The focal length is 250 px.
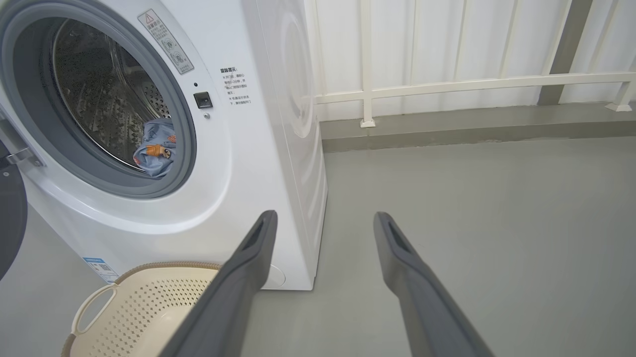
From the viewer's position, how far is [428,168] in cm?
89.2

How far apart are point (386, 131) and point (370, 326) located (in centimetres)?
79.1

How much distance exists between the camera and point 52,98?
1.330 feet

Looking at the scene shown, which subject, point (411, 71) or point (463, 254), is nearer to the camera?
point (463, 254)

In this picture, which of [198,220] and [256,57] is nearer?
[256,57]

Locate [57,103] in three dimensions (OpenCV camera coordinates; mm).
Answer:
(-473, -135, 416)

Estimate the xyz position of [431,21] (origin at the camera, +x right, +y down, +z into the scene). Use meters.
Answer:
(0.441, -0.608, 0.920)

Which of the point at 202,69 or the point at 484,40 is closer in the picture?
the point at 202,69

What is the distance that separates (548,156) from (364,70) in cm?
74.5

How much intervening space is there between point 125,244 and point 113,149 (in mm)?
206

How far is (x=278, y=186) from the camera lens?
1.245ft

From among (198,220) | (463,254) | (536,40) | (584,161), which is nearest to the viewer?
(198,220)

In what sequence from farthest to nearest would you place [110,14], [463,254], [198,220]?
[463,254] → [198,220] → [110,14]

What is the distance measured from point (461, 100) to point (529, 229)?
2.401 ft

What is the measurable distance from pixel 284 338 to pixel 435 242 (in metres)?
0.41

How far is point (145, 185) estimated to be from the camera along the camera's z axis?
0.45 meters

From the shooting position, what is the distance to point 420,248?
23.55 inches

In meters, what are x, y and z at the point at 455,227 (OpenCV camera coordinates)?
(0.367, 0.133, 0.640)

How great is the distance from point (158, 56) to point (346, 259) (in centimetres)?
54.7

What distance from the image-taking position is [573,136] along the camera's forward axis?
3.024 ft

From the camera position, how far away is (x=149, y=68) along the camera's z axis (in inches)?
12.47

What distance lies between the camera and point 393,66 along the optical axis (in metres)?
1.02

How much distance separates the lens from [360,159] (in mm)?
1024
